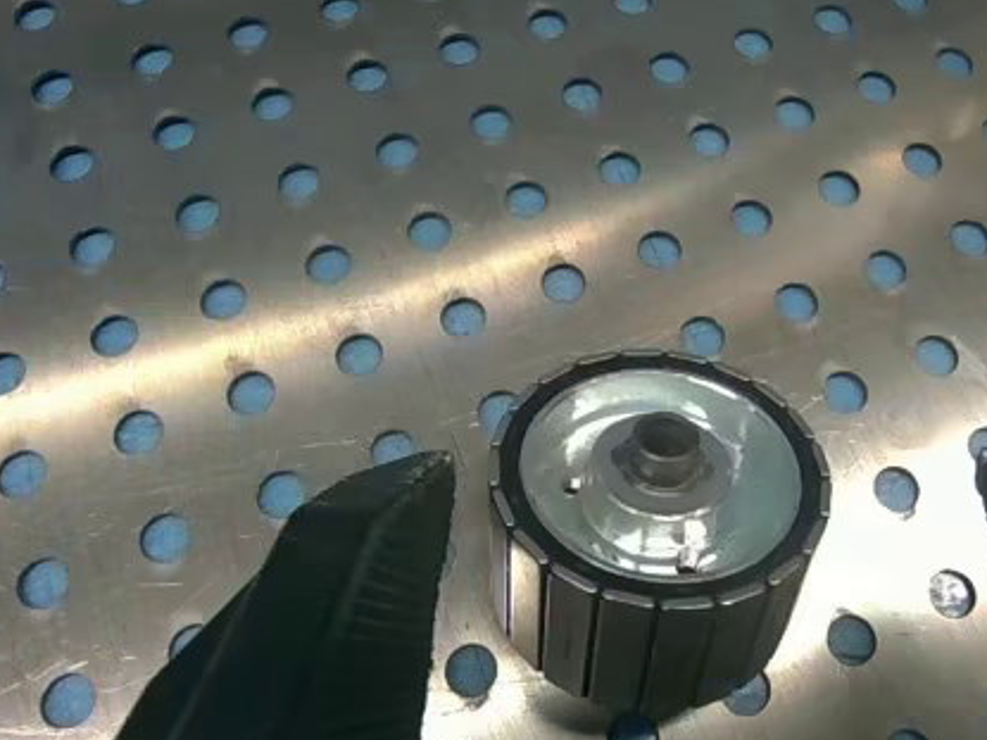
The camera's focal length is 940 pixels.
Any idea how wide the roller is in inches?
1.5 inches.
